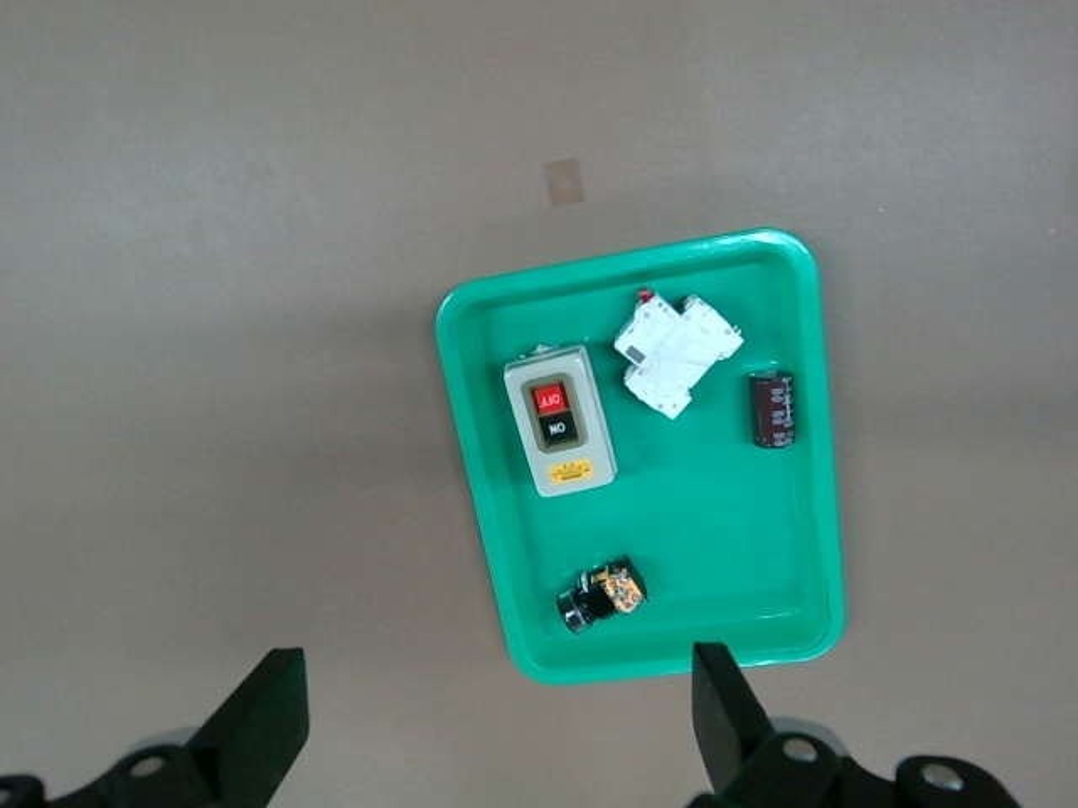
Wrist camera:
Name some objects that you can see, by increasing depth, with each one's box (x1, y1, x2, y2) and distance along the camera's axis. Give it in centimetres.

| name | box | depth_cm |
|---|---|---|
| white circuit breaker | [615, 290, 744, 419] | 43.9 |
| white circuit breaker | [504, 345, 616, 497] | 44.1 |
| black cylindrical capacitor | [750, 370, 795, 448] | 44.8 |
| green plastic tray | [436, 229, 844, 683] | 51.0 |

